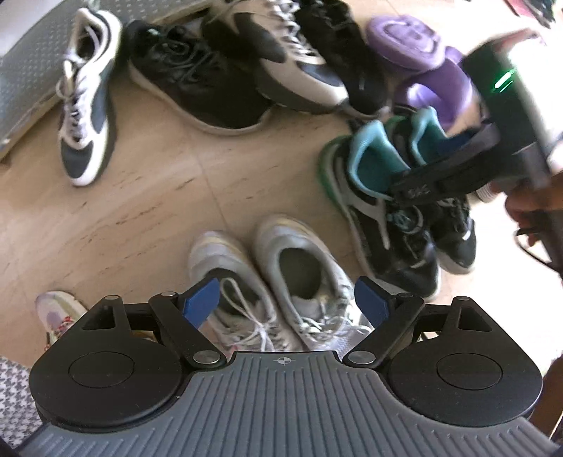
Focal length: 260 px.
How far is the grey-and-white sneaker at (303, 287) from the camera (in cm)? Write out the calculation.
True size ≈ 7.4 cm
Edge pixels: (279, 305), (337, 264)
Size in the image = √((337 - 279)² + (305 - 264)²) = 71 px
Depth = focal length · true size / size in the image = 260 · 7.4 / 71 = 27.1 cm
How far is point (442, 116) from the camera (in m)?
0.313
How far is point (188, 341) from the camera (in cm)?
6.8
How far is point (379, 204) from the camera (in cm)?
26.4
